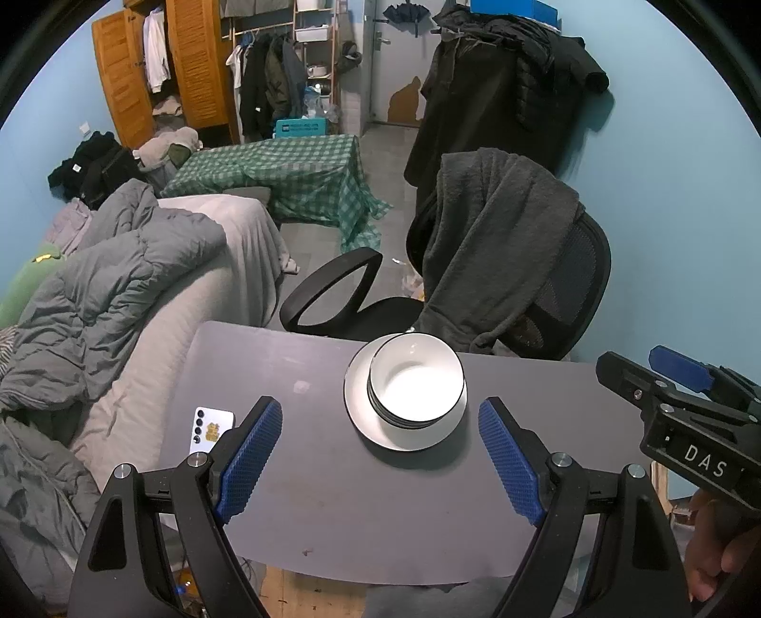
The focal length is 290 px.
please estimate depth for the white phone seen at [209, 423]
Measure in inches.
about 14 in
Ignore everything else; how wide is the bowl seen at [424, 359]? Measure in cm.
about 11 cm
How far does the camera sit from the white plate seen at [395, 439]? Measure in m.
about 0.34 m
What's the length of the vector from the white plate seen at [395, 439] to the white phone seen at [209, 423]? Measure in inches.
about 11 in
